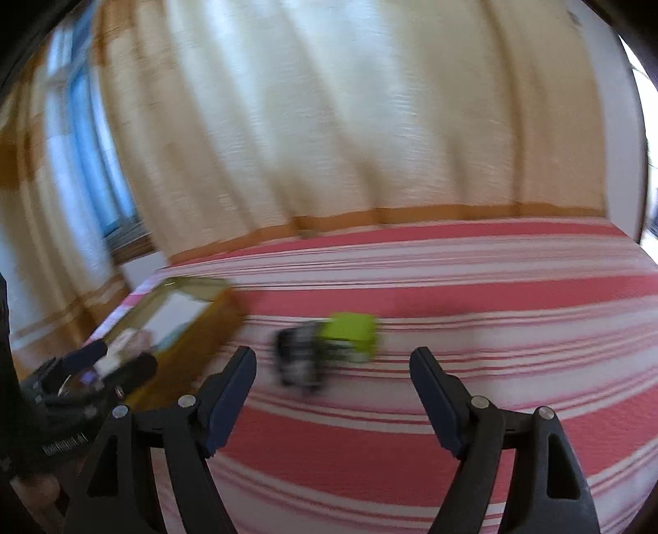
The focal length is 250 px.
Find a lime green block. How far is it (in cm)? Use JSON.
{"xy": [357, 329], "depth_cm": 21.1}
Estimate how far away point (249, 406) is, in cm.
20.0
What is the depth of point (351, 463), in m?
0.140
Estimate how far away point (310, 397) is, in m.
0.197
